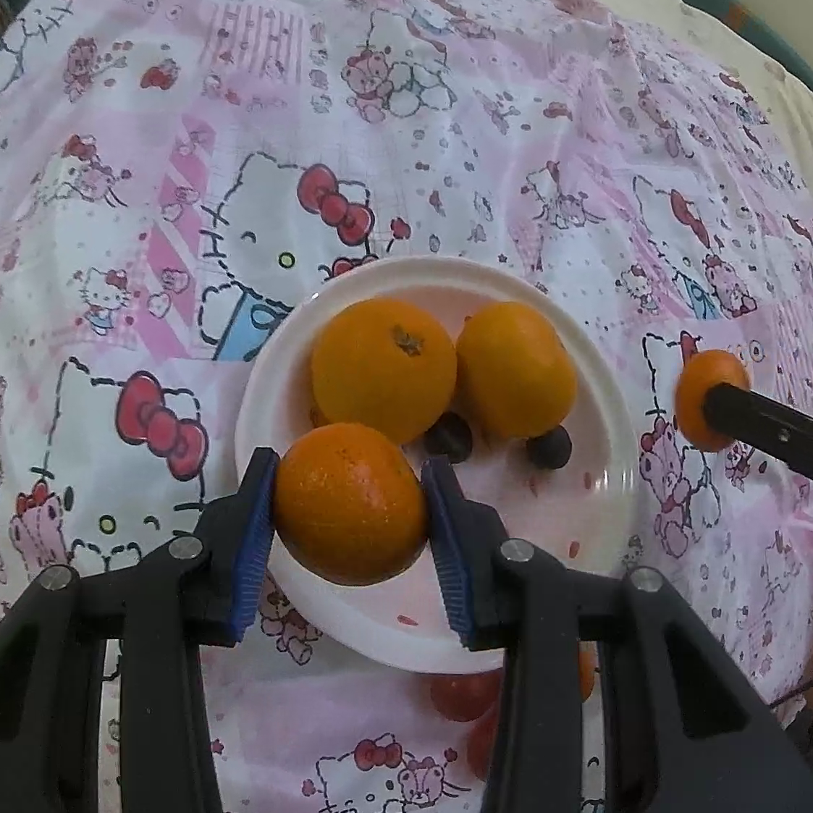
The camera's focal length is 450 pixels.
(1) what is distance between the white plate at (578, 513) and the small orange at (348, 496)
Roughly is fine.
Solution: approx. 6 inches
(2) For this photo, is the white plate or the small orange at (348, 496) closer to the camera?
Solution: the small orange
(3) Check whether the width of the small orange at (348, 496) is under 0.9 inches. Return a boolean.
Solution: false
